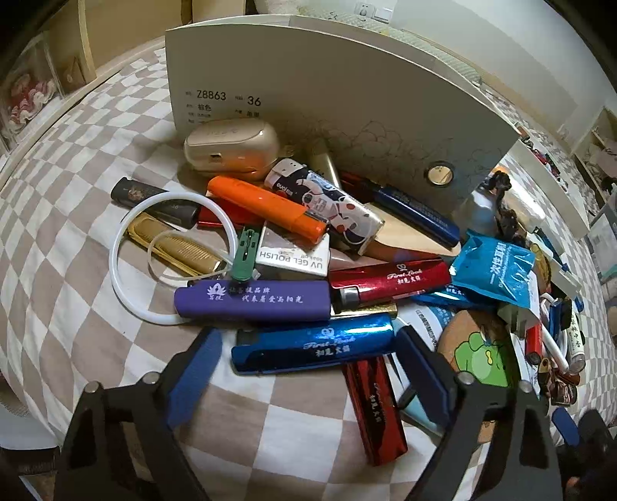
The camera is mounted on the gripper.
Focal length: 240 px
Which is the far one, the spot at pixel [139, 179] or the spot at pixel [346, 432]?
the spot at pixel [139, 179]
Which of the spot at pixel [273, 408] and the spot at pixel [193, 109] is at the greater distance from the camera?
the spot at pixel [193, 109]
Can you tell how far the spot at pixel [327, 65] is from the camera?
~4.0 inches
